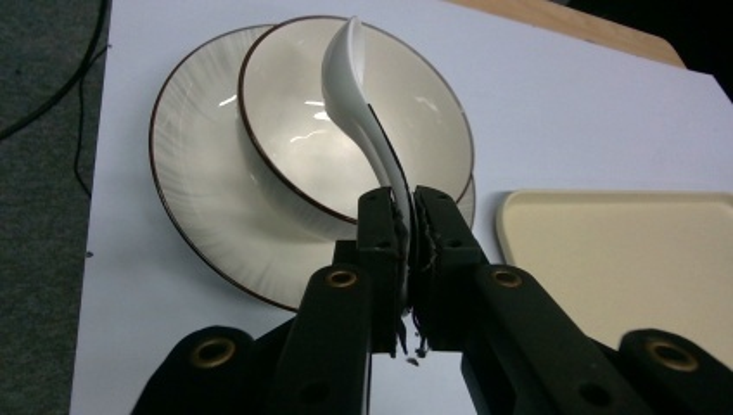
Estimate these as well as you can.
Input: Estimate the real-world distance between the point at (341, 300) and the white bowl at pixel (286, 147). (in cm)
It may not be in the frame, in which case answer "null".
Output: 15.9
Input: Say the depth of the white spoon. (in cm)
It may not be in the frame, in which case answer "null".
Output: 11.2
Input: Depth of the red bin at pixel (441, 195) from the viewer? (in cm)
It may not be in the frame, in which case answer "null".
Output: null
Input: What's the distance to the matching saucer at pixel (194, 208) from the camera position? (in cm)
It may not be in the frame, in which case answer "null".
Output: 17.6
